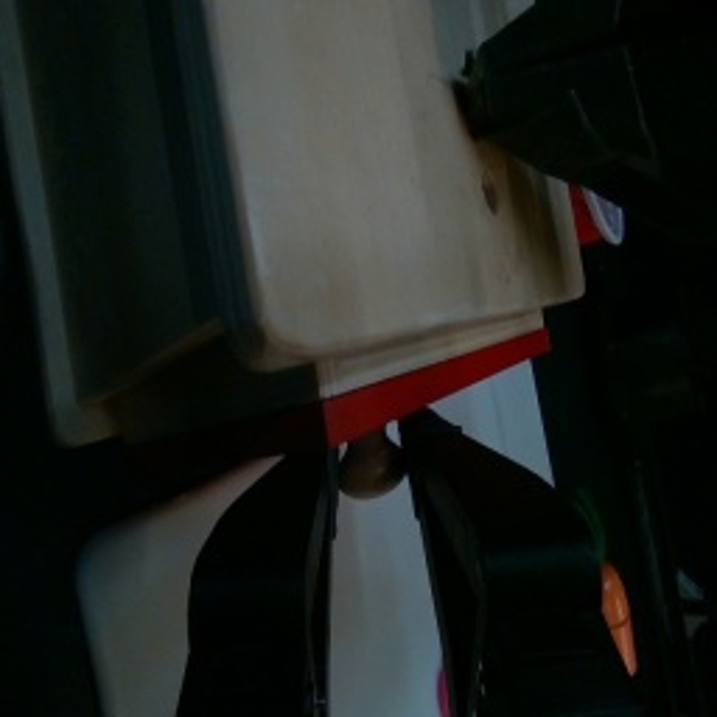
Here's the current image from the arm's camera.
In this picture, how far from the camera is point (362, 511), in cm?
20.6cm.
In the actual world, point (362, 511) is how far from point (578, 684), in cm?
14.5cm.
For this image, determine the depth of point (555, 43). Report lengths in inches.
4.1in.
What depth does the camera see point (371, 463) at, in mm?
125mm.
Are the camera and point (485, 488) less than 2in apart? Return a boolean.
False
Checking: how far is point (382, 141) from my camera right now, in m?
0.090m.
